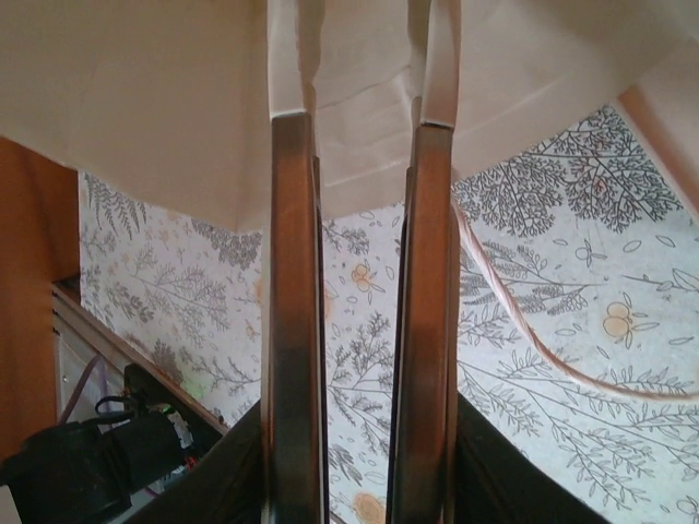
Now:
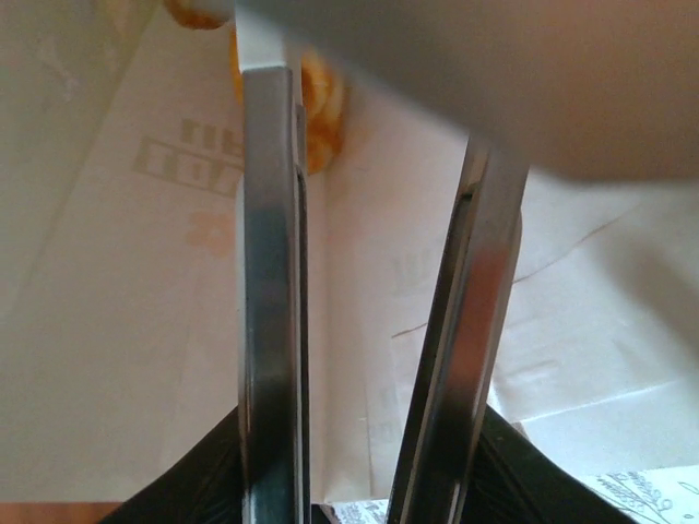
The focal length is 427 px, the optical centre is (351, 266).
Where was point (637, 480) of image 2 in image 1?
[523, 252]
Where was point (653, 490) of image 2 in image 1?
[534, 255]
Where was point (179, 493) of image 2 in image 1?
on the gripper
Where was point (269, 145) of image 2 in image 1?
moved
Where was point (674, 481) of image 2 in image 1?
[549, 241]
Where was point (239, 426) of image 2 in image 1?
on the gripper
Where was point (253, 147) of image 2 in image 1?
moved
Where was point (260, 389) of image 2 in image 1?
on the gripper
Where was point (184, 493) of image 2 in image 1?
on the gripper
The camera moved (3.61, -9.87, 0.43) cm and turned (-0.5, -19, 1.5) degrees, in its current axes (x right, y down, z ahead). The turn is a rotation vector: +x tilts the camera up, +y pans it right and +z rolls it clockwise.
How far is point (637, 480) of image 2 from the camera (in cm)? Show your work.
In image 1: (523, 252)
Lens distortion: small
Without the rotation = (523, 252) rotated by (0.5, 19, -1.5) degrees = (721, 237)
Shift in y = 237 − 480 = -243 px
Pixels from centre = 237 − 266 = -29 px
Depth = (focal length × move down − pixels from centre × move ahead) ÷ shift = (427 × (-9.87) − (-29) × 0.43) ÷ (-243) = (-4214.49 − (-12.47)) ÷ (-243) = -4202.02 ÷ (-243) = 17.3 cm
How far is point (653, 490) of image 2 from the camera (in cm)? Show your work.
In image 1: (534, 255)
Lens distortion: small
Without the rotation = (534, 255) rotated by (0.5, 19, -1.5) degrees = (738, 240)
Shift in y = 240 − 490 = -250 px
Pixels from centre = 240 − 266 = -26 px
Depth = (focal length × move down − pixels from centre × move ahead) ÷ shift = (427 × (-9.87) − (-26) × 0.43) ÷ (-250) = (-4214.49 − (-11.18)) ÷ (-250) = -4203.31 ÷ (-250) = 16.8 cm
